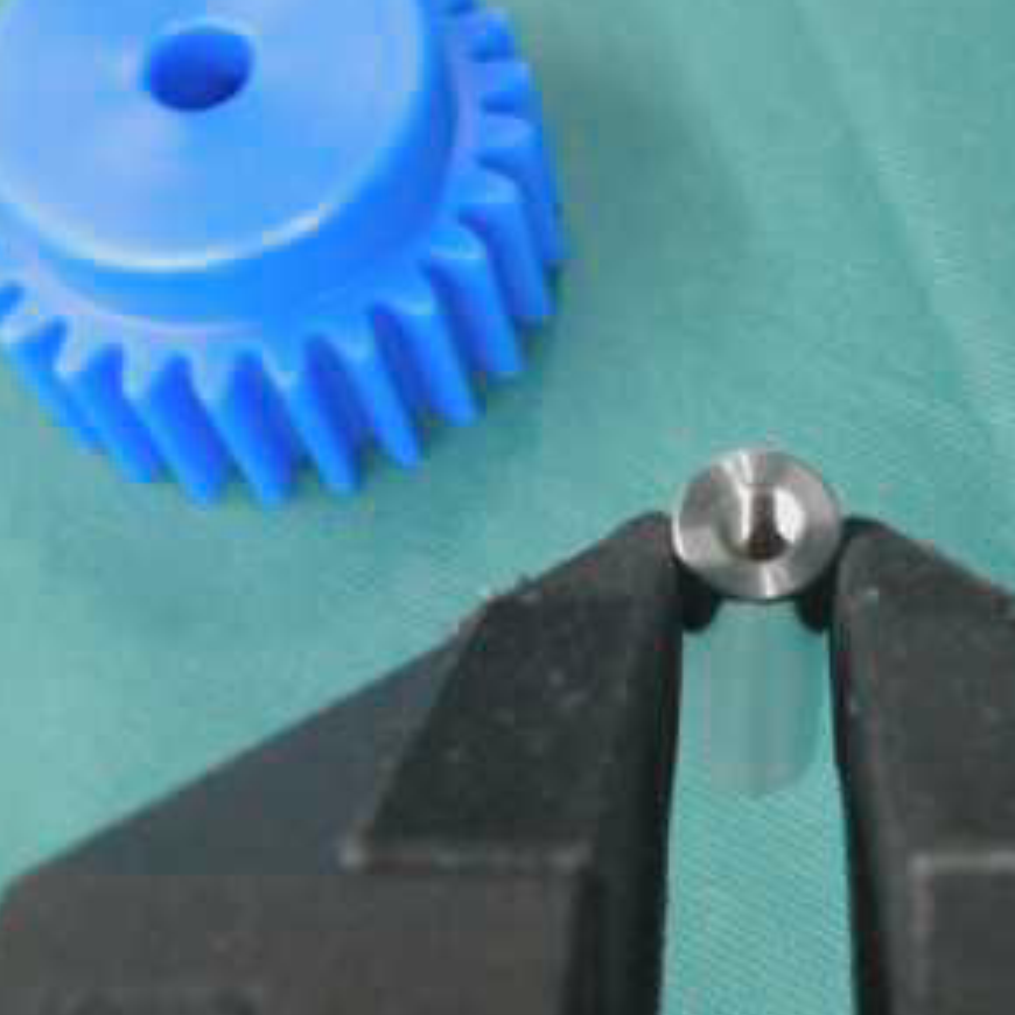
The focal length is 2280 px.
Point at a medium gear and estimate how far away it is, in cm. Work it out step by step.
Location: (250, 183)
Edges: (27, 375), (486, 8)
Size in the image = √((486 - 27)² + (375 - 8)²) = 588 px
Actual size ≈ 7.7 cm
Depth = focal length · actual size / size in the image = 2280 · 7.7 / 588 = 29.9 cm
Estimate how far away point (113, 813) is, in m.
0.287
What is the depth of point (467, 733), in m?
0.111
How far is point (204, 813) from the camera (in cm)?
10.1
